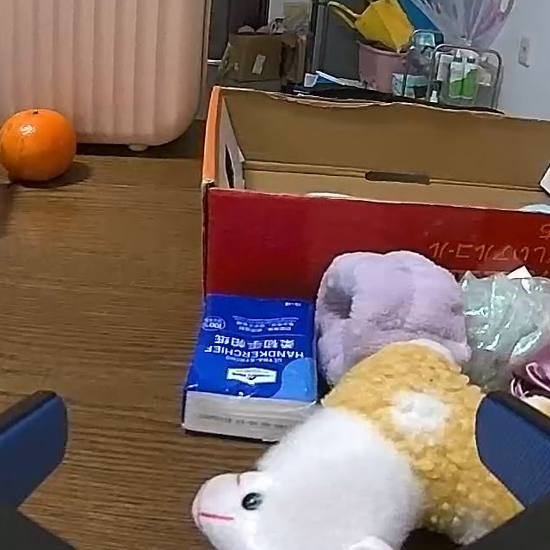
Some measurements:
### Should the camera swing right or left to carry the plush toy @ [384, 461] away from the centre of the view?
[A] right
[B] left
[B] left

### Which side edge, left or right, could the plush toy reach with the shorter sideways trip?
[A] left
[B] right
[B] right

